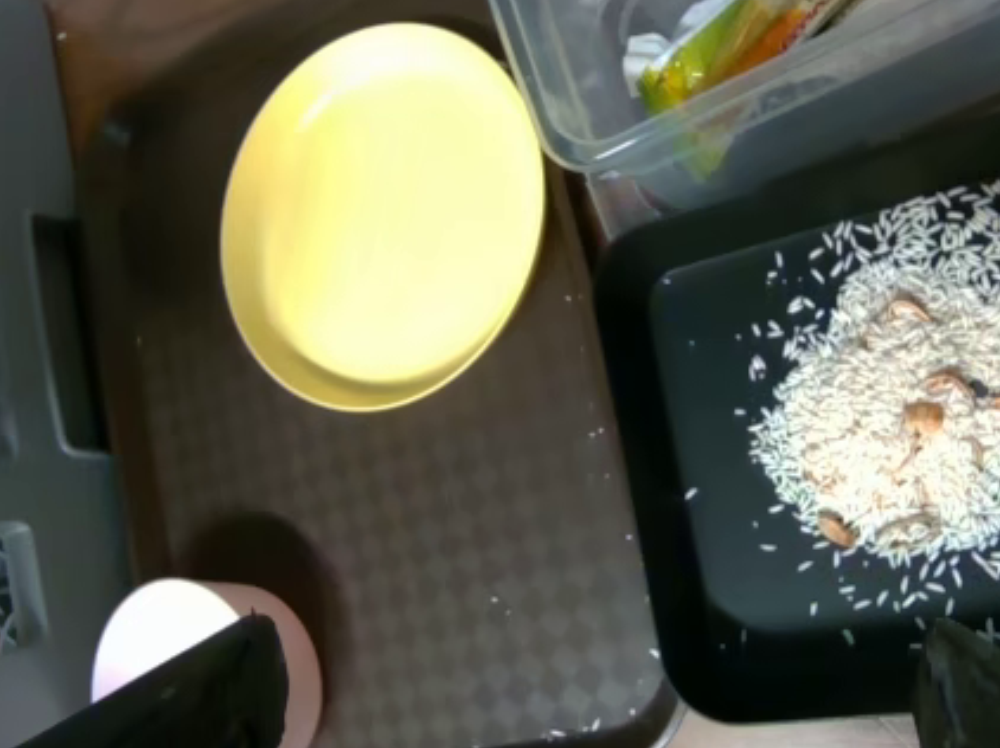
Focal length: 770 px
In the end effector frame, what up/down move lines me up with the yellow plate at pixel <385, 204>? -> Up 0.3 centimetres.
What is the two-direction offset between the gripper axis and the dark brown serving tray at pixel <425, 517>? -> Left 8.0 centimetres, down 13.0 centimetres.
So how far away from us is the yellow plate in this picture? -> 38.0 centimetres.
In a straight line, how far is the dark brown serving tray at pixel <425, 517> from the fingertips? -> 28.3 centimetres.
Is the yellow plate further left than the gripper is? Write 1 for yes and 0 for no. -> 1
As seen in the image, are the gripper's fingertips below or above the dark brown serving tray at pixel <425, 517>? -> Below.
